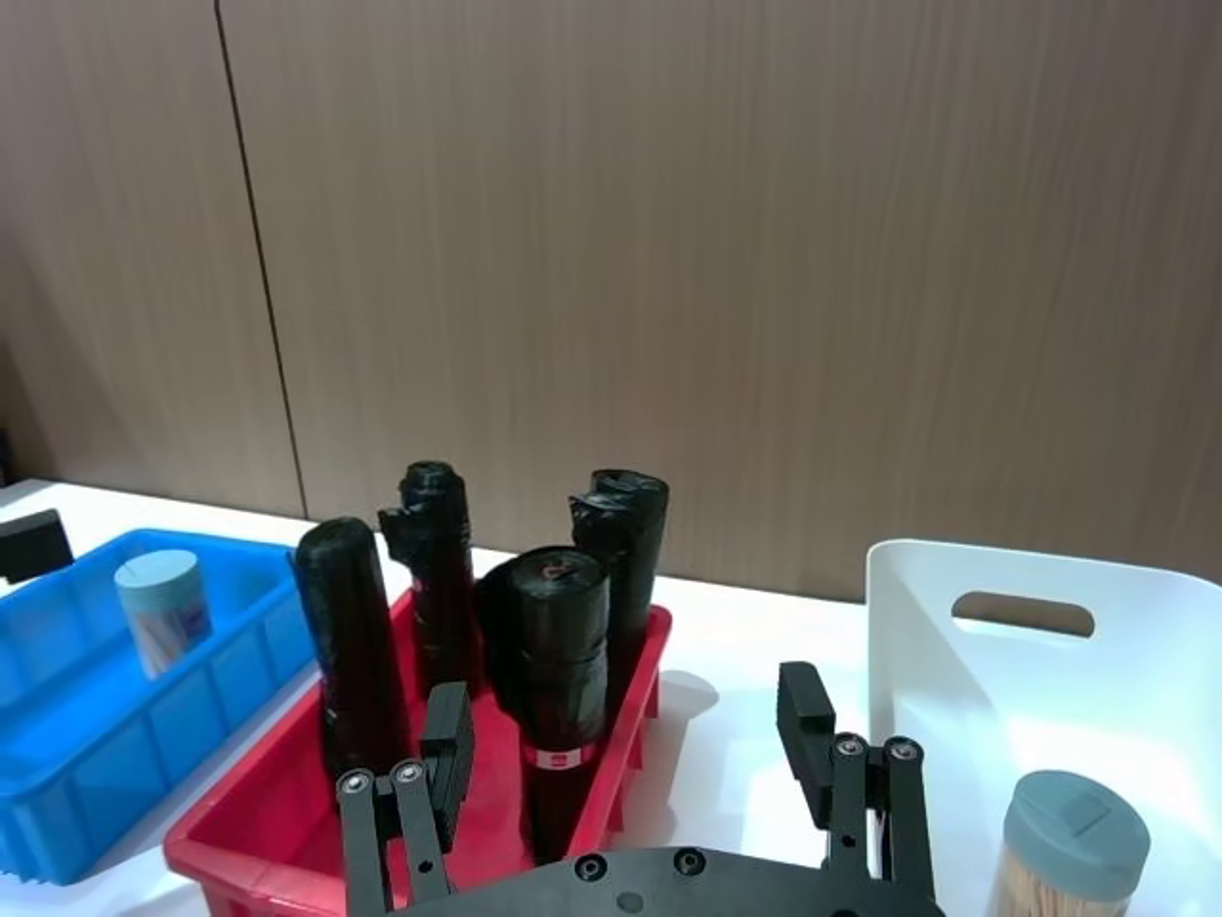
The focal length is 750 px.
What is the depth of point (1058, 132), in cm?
45.8
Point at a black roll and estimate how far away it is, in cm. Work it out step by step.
Location: (337, 568)
Edge pixels: (317, 652), (393, 641)
Apparent span = √((393 − 317)² + (652 − 641)²) = 77 px
Actual span ≈ 3.7 cm
Depth = focal length × actual span / apparent span = 750 × 3.7 / 77 = 36.0 cm
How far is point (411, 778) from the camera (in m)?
0.135
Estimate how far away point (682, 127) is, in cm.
52.6
